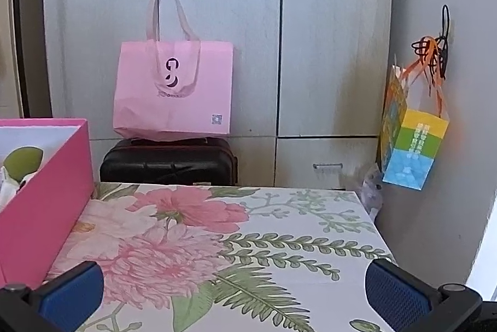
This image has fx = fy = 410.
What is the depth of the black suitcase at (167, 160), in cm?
109.8
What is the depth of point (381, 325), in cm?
34.8
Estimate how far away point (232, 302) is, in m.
0.38
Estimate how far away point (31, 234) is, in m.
0.37
